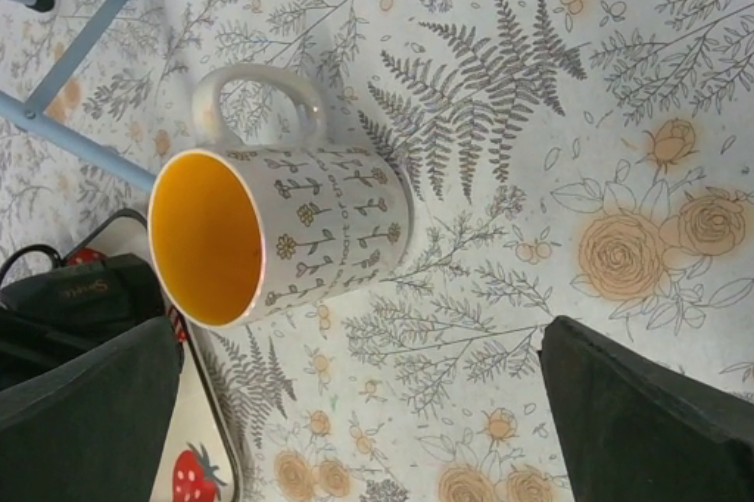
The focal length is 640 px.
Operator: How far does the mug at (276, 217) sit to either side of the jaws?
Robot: 3.8 centimeters left, more or less.
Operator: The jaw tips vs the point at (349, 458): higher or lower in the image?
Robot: The jaw tips are higher in the image.
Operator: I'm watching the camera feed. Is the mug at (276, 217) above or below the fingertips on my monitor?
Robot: In the picture, the mug at (276, 217) is above the fingertips.
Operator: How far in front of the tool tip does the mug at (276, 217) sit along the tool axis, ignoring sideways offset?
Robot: It's 11.2 centimeters.
